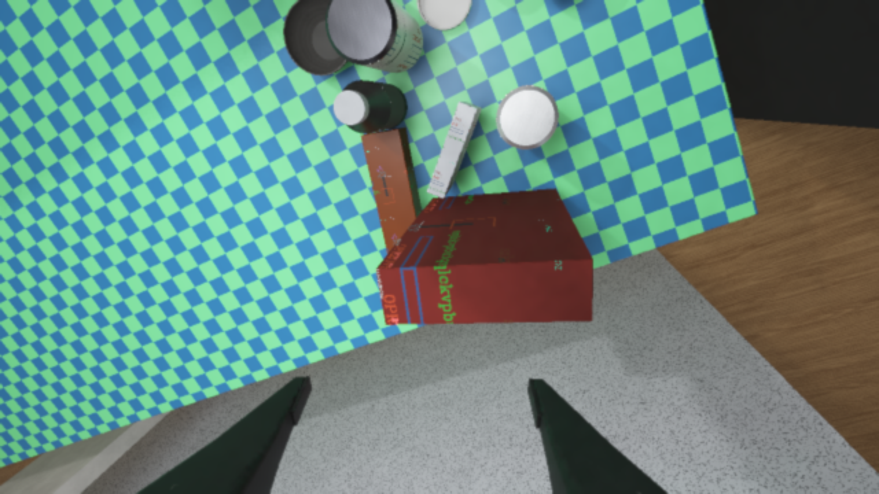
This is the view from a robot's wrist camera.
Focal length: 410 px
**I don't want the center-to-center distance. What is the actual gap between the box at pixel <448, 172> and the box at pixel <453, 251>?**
1.3 cm

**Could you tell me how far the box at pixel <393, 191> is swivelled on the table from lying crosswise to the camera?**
80 degrees

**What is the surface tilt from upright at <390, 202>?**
90 degrees

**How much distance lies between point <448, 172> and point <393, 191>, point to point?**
8.8 cm

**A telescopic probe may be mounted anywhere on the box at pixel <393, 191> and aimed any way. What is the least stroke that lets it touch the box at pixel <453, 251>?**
1.4 cm

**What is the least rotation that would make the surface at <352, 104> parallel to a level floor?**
0 degrees

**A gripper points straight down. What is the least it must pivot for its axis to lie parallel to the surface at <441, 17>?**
90 degrees

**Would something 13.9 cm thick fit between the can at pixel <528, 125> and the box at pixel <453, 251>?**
No

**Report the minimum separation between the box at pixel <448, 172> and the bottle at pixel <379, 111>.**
6.3 cm

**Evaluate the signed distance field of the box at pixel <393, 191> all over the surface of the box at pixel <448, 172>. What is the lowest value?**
2.8 cm

